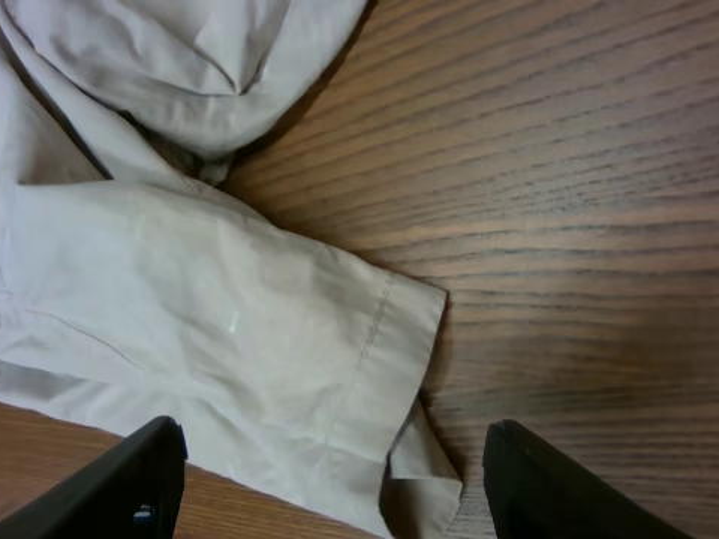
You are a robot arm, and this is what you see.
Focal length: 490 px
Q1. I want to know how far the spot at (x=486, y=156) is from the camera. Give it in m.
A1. Approx. 0.213 metres

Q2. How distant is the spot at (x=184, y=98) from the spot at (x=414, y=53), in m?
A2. Approx. 0.118 metres

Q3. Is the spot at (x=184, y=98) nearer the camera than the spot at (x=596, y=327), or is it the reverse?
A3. The spot at (x=596, y=327)

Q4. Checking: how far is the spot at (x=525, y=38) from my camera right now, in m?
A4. Approx. 0.205 metres

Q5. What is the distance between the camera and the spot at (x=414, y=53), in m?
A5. Approx. 0.224 metres

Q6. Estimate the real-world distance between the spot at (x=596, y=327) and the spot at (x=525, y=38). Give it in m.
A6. Approx. 0.122 metres

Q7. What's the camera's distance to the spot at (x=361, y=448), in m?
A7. Approx. 0.215 metres

